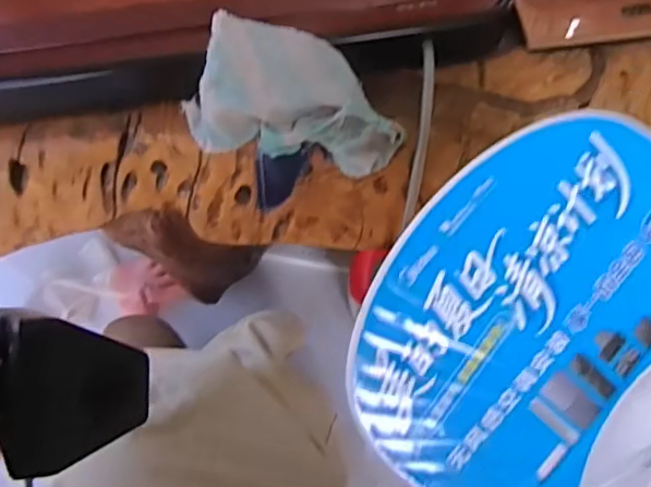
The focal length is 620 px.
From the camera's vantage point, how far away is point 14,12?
54.3 cm

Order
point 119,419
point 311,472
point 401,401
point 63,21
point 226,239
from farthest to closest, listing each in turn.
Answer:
point 226,239 > point 63,21 > point 311,472 > point 401,401 > point 119,419

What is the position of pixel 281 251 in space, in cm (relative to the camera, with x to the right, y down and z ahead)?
(-7.6, 1.3, 106.8)

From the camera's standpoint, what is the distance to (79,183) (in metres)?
0.56

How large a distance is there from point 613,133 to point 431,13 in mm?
248

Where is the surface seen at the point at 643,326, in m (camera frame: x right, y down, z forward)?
(0.181, 0.047, 0.350)

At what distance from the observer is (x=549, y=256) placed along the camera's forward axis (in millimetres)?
340

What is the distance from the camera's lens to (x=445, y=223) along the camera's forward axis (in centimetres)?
33.1

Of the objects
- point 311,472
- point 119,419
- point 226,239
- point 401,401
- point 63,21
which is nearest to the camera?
point 119,419

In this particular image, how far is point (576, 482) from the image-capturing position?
34.7cm

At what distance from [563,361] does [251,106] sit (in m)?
0.30

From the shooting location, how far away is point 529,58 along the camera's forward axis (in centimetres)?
55.2

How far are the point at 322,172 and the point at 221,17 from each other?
0.15 meters

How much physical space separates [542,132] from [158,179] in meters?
0.38

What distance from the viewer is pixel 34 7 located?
1.796 ft

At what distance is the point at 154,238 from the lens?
775 millimetres

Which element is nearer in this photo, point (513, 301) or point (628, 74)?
point (513, 301)

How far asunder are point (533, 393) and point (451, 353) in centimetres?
5.3

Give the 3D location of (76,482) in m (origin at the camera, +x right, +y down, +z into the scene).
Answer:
(-0.164, 0.158, 0.405)

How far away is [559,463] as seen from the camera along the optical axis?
0.35 meters

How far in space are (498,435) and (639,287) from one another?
11.6cm

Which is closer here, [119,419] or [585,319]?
[119,419]
